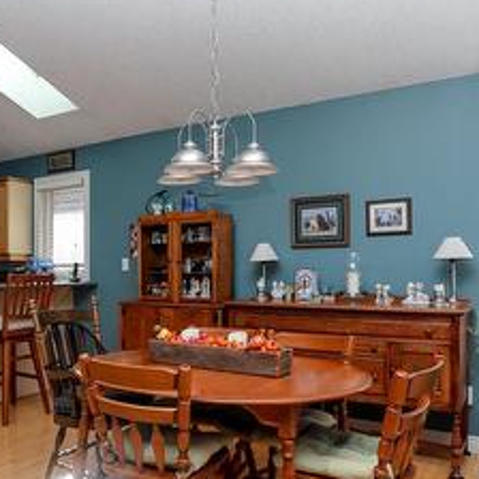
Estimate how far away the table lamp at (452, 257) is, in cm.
329.3
